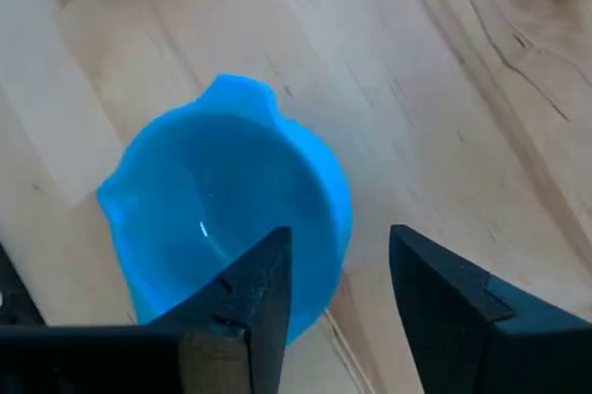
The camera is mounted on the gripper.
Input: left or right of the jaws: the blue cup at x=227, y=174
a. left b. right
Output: a.
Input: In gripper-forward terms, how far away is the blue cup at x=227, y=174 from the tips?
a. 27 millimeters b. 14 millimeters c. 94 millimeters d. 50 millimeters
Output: a.
